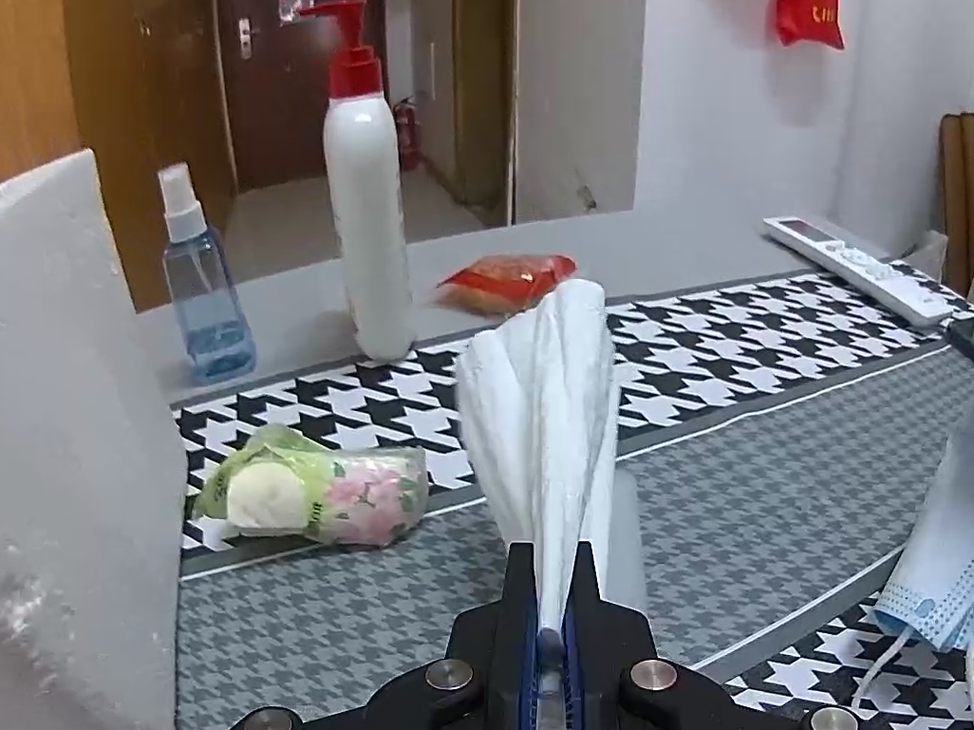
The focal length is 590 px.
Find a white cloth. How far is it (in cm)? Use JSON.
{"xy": [540, 392], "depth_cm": 14.2}
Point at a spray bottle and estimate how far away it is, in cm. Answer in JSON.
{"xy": [361, 148], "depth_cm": 25.4}
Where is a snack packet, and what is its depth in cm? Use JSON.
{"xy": [276, 486], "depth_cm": 20.5}
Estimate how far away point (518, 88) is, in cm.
183.4
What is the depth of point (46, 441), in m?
0.12
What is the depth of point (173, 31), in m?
1.60
